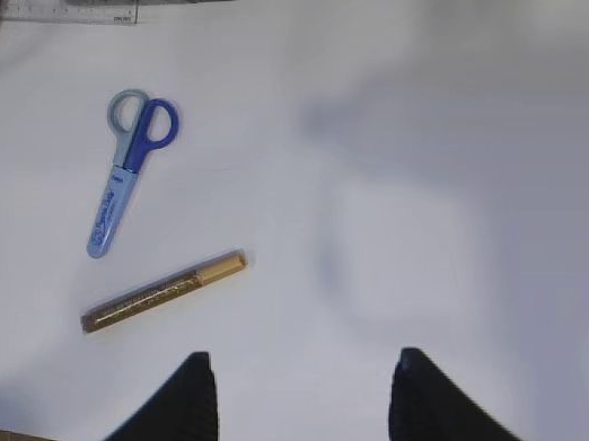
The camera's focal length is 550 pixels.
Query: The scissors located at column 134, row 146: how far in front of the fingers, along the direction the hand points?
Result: 293 mm
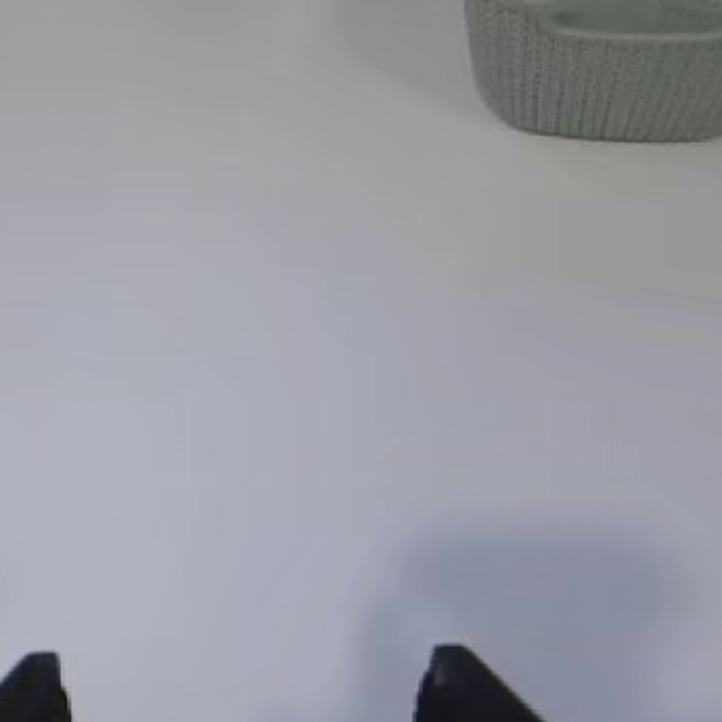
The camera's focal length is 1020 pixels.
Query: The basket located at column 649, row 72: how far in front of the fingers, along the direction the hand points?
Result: 345 mm
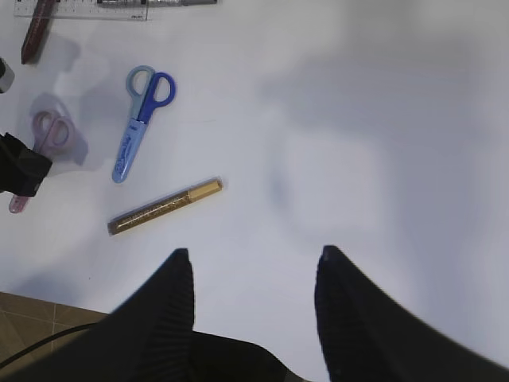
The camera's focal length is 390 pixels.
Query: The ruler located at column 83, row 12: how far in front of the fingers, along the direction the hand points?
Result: 358 mm
